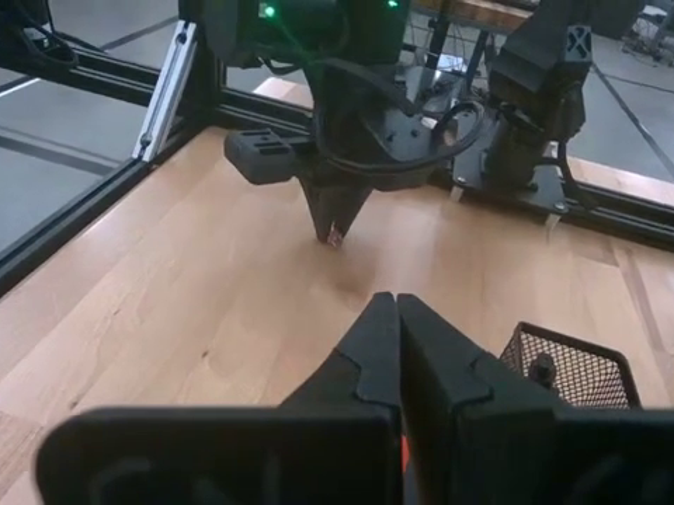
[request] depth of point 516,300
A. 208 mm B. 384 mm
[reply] B
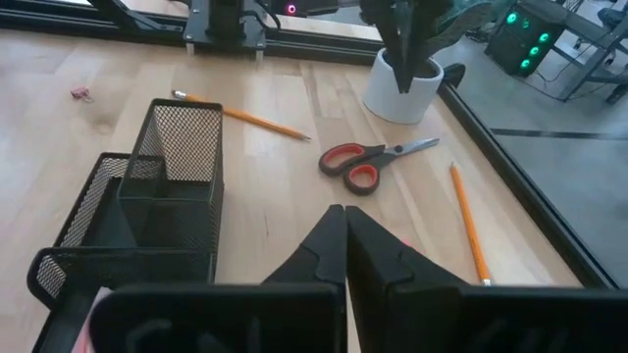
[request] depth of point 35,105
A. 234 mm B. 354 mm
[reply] B
